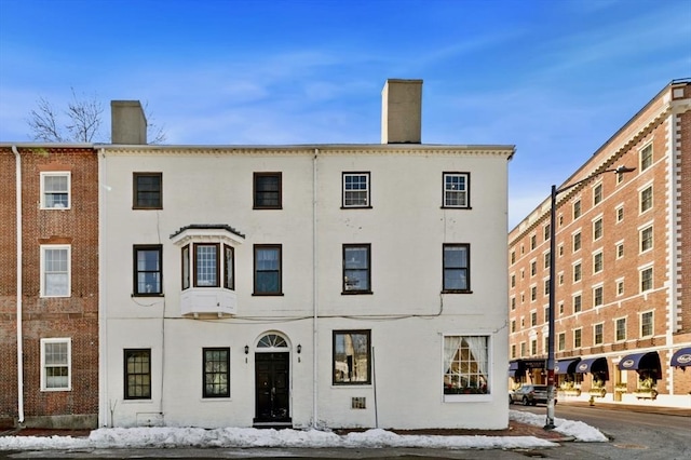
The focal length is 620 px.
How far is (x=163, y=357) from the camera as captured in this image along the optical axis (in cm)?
2208

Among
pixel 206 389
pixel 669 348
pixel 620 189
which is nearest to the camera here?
pixel 206 389

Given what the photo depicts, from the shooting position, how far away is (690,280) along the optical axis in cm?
4109

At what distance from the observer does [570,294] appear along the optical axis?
62688 millimetres

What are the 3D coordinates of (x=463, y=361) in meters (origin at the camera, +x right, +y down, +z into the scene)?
(4.27, 4.74, 22.44)

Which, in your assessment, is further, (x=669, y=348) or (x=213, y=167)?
(x=669, y=348)

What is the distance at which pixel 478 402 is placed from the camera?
22.1 m

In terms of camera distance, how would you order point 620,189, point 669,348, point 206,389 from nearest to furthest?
point 206,389
point 669,348
point 620,189

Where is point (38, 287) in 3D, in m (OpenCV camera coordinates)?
(-11.13, 2.09, 22.48)

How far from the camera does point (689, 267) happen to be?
4112cm

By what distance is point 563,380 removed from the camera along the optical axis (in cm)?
6109

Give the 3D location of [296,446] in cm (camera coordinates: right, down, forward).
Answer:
(-150, 662, 1898)

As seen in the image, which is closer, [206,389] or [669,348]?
[206,389]

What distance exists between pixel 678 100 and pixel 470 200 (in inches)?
1057

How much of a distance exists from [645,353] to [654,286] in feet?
15.7

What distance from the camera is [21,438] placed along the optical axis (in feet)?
62.4

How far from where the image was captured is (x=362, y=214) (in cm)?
2281

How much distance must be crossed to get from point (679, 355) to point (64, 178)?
36088mm

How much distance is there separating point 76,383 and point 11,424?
2576mm

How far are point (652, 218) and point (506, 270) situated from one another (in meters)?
27.3

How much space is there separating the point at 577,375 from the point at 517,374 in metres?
5.60

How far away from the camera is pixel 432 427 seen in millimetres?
21953

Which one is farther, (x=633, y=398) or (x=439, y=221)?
(x=633, y=398)
